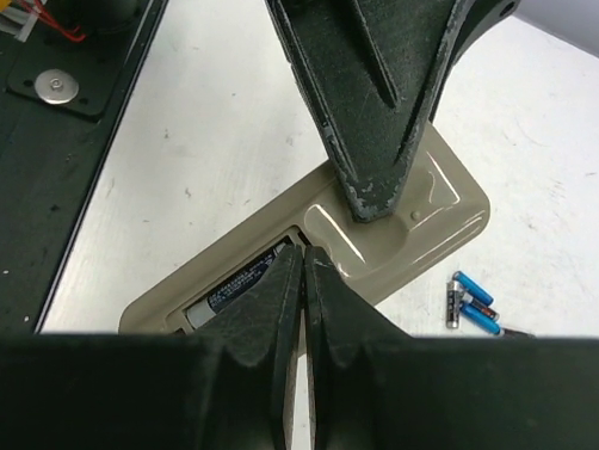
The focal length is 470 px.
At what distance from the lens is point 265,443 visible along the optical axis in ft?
0.220

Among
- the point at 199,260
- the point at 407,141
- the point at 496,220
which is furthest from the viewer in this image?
the point at 496,220

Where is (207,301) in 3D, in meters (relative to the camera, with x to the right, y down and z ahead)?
(-0.031, 0.025, 0.158)

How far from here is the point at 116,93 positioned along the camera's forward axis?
0.378 m

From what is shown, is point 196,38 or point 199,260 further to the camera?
point 196,38

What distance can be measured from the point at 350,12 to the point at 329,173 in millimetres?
50

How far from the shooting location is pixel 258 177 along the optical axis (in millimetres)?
401

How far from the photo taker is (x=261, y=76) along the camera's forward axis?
430mm

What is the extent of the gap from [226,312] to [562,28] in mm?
761

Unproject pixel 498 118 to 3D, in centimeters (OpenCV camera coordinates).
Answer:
(22.6, -12.1, 52.1)

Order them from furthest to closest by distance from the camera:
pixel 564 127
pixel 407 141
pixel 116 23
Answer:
pixel 564 127 > pixel 116 23 > pixel 407 141

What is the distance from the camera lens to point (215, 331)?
84mm

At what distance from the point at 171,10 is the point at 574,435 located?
460 millimetres

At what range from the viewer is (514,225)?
485 mm

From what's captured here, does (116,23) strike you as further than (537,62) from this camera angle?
No

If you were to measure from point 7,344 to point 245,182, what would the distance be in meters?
0.364

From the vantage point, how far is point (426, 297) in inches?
16.73

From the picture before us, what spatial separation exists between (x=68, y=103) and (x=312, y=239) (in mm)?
292

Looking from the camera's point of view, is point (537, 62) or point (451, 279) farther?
point (537, 62)

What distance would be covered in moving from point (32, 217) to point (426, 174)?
0.296 meters

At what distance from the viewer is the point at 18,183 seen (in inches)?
13.26

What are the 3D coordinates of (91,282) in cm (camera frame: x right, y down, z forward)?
(-14.7, 4.0, 33.6)

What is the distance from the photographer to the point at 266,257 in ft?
0.508
